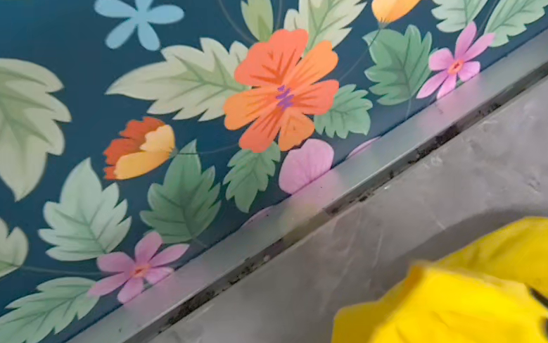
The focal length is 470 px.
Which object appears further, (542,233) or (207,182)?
(207,182)

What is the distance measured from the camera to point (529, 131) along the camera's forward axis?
0.294 metres

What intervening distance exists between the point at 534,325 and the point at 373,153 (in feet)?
0.543

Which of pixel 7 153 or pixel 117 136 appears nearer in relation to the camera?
pixel 7 153

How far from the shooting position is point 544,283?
0.227 m

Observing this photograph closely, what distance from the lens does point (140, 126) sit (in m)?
0.226

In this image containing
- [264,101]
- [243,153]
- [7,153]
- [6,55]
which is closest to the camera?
[6,55]

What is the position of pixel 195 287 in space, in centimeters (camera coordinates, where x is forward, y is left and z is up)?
(30.9, 5.0, -6.7)

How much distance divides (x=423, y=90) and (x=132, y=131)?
0.199m

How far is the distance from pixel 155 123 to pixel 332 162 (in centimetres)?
14.0

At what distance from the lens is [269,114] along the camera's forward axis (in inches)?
10.38

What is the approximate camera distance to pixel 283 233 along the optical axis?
31.1cm

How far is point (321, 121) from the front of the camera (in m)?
0.291

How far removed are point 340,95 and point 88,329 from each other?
21.3 centimetres

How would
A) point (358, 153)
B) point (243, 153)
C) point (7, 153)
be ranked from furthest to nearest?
point (358, 153) → point (243, 153) → point (7, 153)

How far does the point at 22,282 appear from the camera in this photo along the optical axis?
0.260 metres

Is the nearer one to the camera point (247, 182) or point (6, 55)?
point (6, 55)

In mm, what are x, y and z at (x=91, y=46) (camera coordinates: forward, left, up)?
(186, 73, 47)

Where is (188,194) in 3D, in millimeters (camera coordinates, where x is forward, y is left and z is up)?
(278, 50, -11)

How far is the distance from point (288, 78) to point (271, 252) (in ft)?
0.359

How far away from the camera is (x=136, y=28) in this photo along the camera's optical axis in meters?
0.190

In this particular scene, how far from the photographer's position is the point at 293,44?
0.237 metres

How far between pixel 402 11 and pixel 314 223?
133mm
